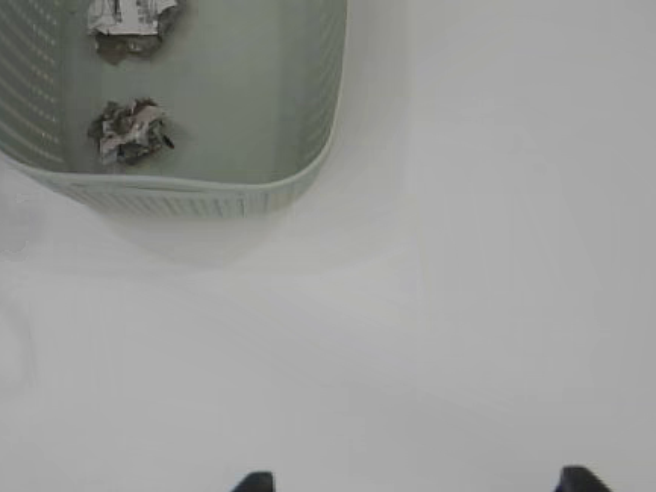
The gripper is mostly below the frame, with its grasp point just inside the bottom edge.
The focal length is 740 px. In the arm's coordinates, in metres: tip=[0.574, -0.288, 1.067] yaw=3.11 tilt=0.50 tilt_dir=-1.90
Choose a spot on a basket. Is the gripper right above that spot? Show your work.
Basket: pixel (243, 76)
Going straight down, the gripper lands at: (318, 406)
Gap right in the picture: about -0.042 m
Gap up in the picture: about 0.184 m
Picture right, in the arm's axes = (cos(yaw), sin(yaw)) = (cos(3.11), sin(3.11)) = (-1.000, 0.032)
Picture up, in the arm's axes = (-sin(yaw), cos(yaw)) = (-0.032, -1.000)
Move = gap right * picture right + gap up * picture up = -0.042 * (-1.000, 0.032) + 0.184 * (-0.032, -1.000) = (0.036, -0.185) m
Target = tip + move = (0.574, -0.288) + (0.036, -0.185) = (0.610, -0.473) m
Distance to move = sqrt(0.036^2 + (-0.185)^2) = 0.188 m
Lined up (within 0.02 m)? 0.188 >= 0.02, so no
